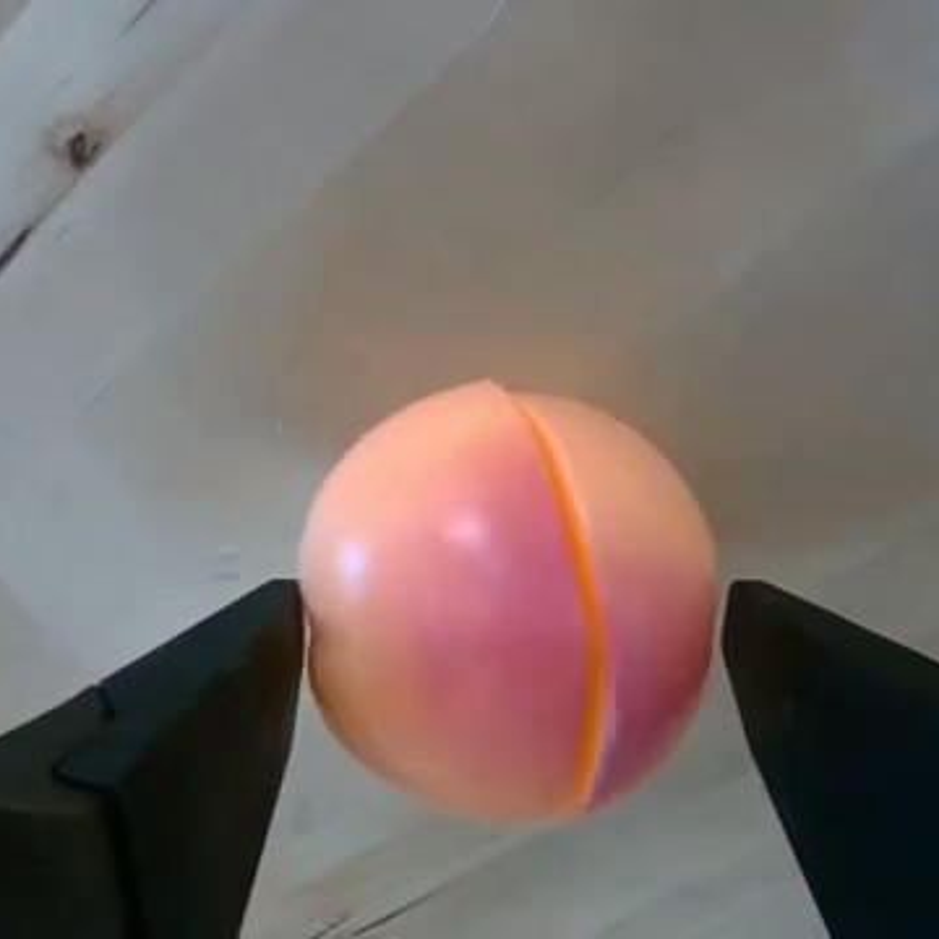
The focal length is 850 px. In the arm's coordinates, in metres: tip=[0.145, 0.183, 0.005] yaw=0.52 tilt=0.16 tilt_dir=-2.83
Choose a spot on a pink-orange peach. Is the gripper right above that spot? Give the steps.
Pink-orange peach: pixel (509, 546)
Spot straight below the gripper: (532, 626)
Gap right in the image ≈ -0.002 m
Gap up in the image ≈ 0.016 m
Image right, in the arm's axes = (cos(yaw), sin(yaw)) = (cos(0.52), sin(0.52)) = (0.868, 0.497)
Image up, in the arm's axes = (-sin(yaw), cos(yaw)) = (-0.497, 0.868)
Move = gap right · image right + gap up · image up = -0.002 · (0.868, 0.497) + 0.016 · (-0.497, 0.868) = (-0.010, 0.013) m
Goal = tip + move = (0.145, 0.183) + (-0.010, 0.013) = (0.135, 0.196) m
Distance to move = √((-0.010)² + 0.013²) = 0.016 m
Lined up (within 0.02 m)? 0.016 < 0.02, so yes
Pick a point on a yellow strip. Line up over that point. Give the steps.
Yellow strip: pixel (572, 517)
Spot straight below the gripper: (532, 626)
Gap right in the image ≈ 0.005 m
Gap up in the image ≈ 0.019 m
Image right, in the arm's axes = (cos(yaw), sin(yaw)) = (cos(0.52), sin(0.52)) = (0.868, 0.497)
Image up, in the arm's axes = (-sin(yaw), cos(yaw)) = (-0.497, 0.868)
Move = gap right · image right + gap up · image up = 0.005 · (0.868, 0.497) + 0.019 · (-0.497, 0.868) = (-0.005, 0.019) m
Goal = tip + move = (0.145, 0.183) + (-0.005, 0.019) = (0.140, 0.202) m
Distance to move = √((-0.005)² + 0.019²) = 0.01965 m
Already lined up (within 0.02 m)? 0.01965 < 0.02, so yes
